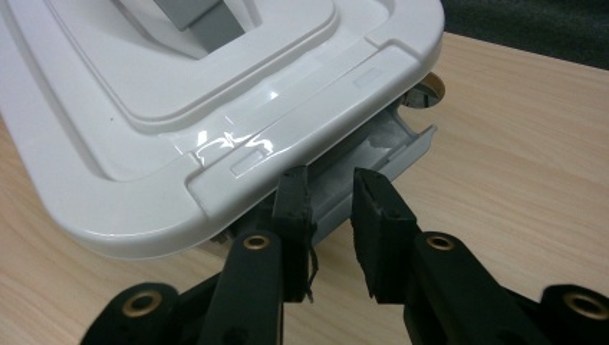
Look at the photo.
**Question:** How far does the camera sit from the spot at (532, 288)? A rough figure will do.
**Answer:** 19 cm

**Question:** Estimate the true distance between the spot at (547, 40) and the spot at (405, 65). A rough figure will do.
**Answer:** 148 cm

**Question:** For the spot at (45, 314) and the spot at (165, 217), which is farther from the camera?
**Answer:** the spot at (45, 314)

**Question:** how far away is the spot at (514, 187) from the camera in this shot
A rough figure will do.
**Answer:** 23 cm

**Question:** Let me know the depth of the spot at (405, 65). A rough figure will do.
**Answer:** 10 cm

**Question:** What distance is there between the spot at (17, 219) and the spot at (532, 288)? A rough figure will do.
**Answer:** 38 cm

